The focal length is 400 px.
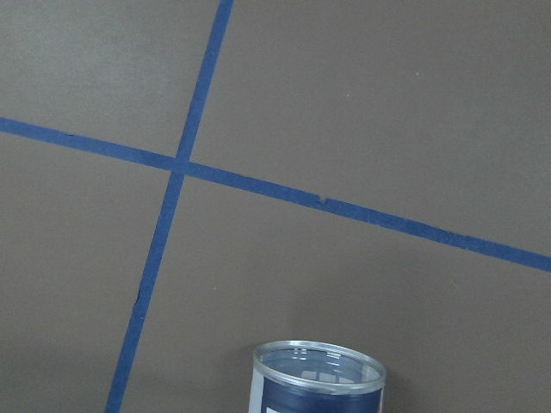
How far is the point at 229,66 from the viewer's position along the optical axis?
0.288 meters

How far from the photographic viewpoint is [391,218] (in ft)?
0.913

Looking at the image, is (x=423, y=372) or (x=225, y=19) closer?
(x=423, y=372)

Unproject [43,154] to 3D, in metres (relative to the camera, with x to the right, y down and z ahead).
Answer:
(-0.167, -0.039, 0.286)

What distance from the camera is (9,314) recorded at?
0.279 meters

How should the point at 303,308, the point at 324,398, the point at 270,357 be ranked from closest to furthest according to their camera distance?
the point at 324,398, the point at 270,357, the point at 303,308

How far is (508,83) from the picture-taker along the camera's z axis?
284 mm

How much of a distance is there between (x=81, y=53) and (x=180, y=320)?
206 mm

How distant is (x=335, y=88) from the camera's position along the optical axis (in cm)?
28.6

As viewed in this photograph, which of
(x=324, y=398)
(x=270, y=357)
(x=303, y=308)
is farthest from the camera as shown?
(x=303, y=308)

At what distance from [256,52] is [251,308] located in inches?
7.19

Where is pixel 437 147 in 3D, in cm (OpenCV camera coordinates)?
(11.4, -4.3, 28.2)

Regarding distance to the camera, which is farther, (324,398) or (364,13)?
(364,13)

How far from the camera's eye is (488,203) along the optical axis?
0.912 feet

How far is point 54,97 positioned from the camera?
0.289 meters

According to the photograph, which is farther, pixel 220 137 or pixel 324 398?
pixel 220 137

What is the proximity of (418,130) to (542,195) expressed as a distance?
0.318 ft

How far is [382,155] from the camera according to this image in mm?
282

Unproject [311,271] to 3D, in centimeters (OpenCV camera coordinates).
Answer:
(2.5, 4.4, 27.6)

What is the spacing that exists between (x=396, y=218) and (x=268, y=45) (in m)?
0.154

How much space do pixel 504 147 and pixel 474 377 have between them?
16.0 cm

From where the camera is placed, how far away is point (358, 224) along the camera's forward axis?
278 mm

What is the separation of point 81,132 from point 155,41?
8.5cm
